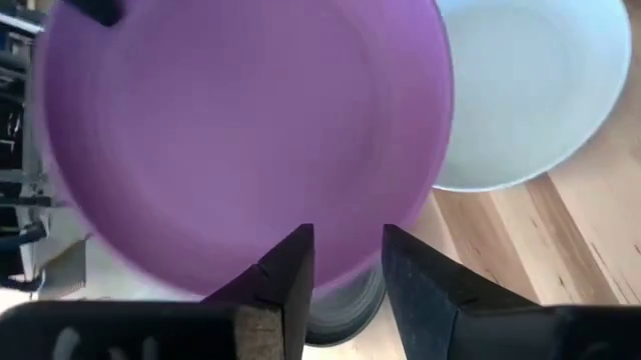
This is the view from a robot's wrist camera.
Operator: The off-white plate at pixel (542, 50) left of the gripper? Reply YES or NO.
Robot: NO
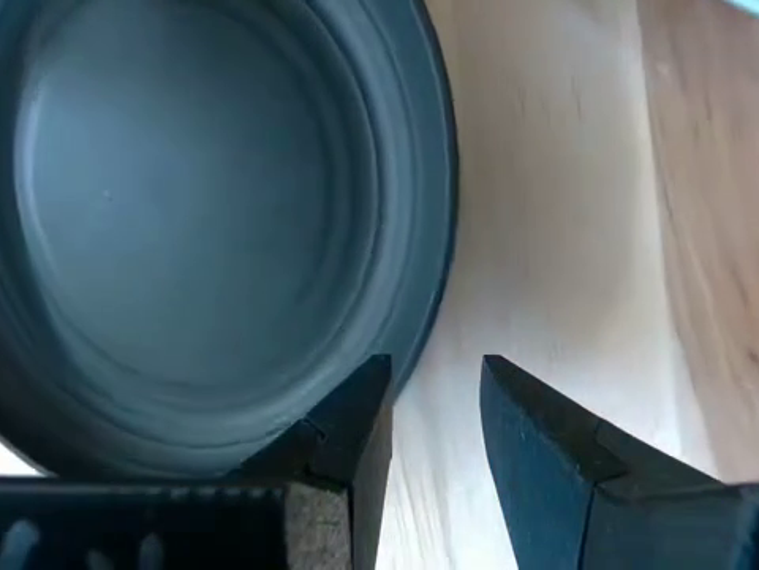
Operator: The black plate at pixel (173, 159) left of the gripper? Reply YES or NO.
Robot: YES
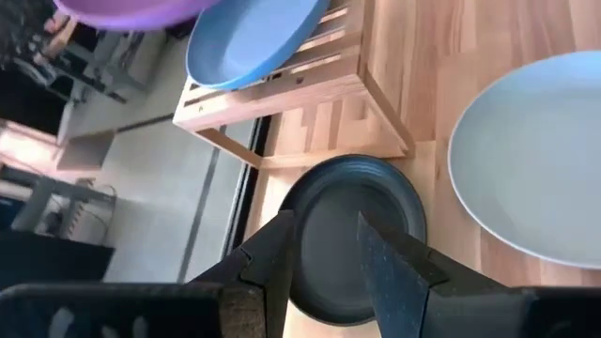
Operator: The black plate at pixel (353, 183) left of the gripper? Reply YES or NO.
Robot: NO
